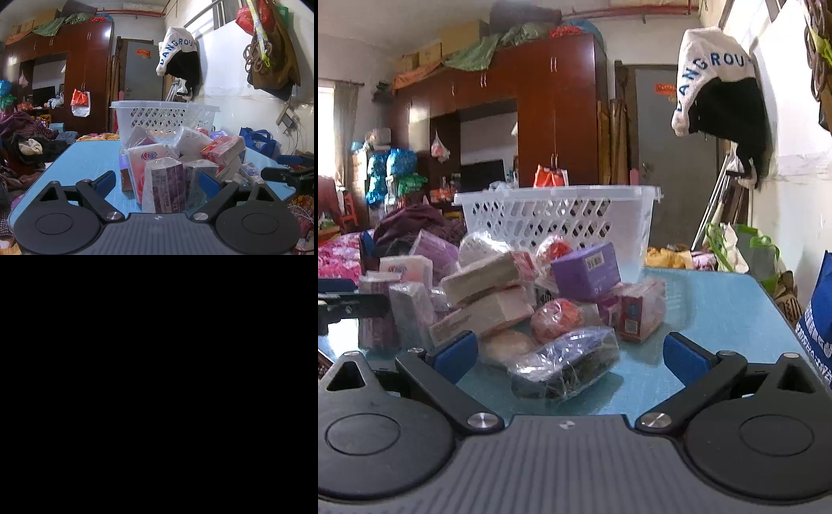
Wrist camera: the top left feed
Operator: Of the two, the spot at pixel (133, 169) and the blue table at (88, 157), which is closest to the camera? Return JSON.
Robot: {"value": "spot at pixel (133, 169)"}
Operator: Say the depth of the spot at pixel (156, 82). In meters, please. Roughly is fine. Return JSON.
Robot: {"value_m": 2.75}
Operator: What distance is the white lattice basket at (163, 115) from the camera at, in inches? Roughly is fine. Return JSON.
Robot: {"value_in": 13}
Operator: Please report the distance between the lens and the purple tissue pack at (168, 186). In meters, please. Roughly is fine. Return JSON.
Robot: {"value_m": 0.15}
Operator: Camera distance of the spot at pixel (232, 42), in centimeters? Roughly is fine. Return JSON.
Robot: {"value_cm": 86}
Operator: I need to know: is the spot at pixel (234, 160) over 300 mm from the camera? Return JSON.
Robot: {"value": false}
